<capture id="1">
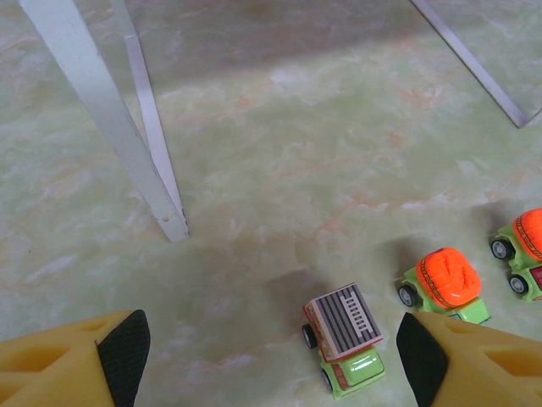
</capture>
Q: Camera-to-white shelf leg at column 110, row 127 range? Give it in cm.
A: 11.6 centimetres
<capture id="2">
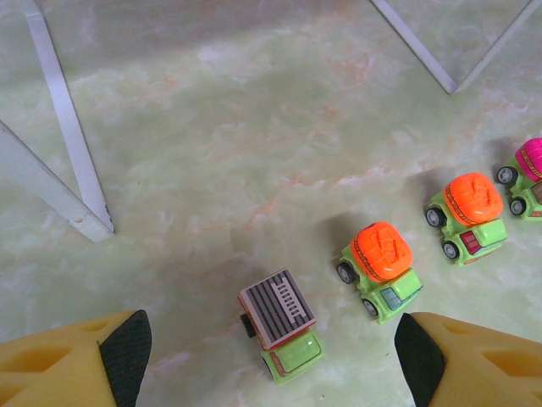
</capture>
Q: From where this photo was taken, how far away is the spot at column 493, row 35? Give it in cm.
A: 30.7 centimetres
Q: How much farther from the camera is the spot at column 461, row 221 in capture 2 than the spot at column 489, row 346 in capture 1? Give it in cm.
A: 12.7 centimetres
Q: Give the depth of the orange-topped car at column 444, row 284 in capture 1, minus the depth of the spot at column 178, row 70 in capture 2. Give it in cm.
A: -8.2 centimetres
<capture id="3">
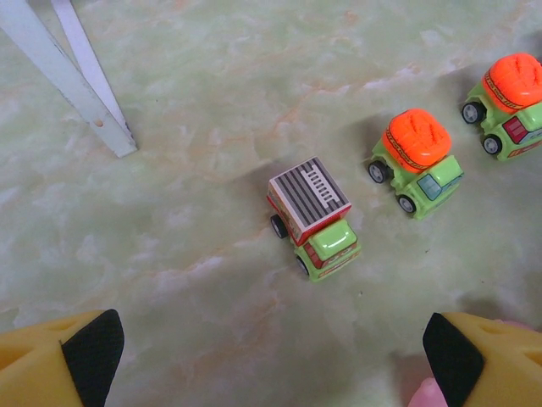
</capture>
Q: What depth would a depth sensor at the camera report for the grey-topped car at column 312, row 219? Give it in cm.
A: 14.3 centimetres
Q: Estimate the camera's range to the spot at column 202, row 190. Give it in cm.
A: 18.6 centimetres
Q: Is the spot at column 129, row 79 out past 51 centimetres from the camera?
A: no
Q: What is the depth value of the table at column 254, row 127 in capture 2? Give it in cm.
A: 23.8 centimetres
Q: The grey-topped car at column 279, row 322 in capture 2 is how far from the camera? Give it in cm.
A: 15.1 centimetres
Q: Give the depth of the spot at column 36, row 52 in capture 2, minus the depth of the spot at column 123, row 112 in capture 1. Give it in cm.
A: 13.4 centimetres
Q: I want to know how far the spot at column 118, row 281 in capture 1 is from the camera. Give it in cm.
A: 19.8 centimetres
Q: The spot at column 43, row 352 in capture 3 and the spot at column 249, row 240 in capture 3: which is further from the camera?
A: the spot at column 249, row 240 in capture 3
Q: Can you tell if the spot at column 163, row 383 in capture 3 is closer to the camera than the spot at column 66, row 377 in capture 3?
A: no
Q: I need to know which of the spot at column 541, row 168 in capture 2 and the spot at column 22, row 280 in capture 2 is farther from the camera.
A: the spot at column 541, row 168 in capture 2
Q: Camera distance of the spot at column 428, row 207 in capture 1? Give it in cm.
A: 23.0 centimetres
